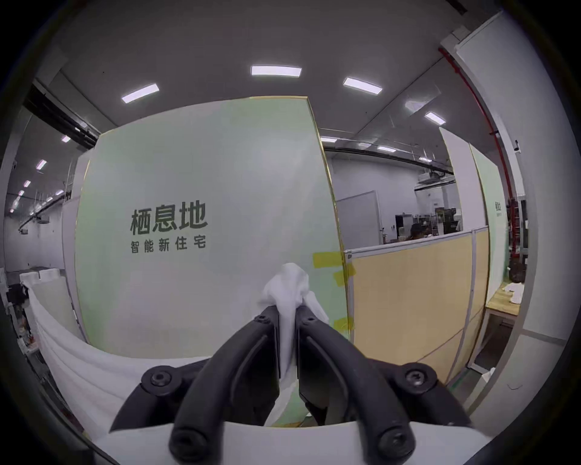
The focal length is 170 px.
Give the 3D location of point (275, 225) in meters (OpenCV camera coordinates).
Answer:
(-0.045, -0.022, 0.521)

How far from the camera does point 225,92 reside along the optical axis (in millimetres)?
3095

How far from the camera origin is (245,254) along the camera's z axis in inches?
19.35

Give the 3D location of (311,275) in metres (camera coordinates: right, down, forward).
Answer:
(0.065, 0.132, 0.514)

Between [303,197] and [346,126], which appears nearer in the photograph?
[303,197]

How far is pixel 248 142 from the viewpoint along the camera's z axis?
55.1 centimetres

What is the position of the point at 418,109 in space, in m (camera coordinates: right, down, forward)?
(3.641, -3.512, 3.135)

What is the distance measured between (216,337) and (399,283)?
0.690 metres

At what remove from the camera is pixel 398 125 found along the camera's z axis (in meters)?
4.164

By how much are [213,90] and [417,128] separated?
6.322 meters

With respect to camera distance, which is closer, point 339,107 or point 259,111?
point 259,111

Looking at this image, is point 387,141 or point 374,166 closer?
point 387,141

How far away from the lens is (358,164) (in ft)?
20.641

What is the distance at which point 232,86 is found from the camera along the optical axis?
9.717 ft

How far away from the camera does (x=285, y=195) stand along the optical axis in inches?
21.36

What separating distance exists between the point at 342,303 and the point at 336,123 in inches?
223.63

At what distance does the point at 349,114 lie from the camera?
4210 millimetres

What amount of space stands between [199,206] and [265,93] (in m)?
4.476

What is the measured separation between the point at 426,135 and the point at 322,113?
407.8 cm

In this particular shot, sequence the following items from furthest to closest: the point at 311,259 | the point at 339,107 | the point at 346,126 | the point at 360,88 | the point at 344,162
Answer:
the point at 344,162 > the point at 346,126 > the point at 339,107 > the point at 360,88 > the point at 311,259

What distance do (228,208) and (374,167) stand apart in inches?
297.98

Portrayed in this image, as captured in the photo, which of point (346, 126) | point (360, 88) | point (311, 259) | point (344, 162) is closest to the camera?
point (311, 259)

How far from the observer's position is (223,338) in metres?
0.433
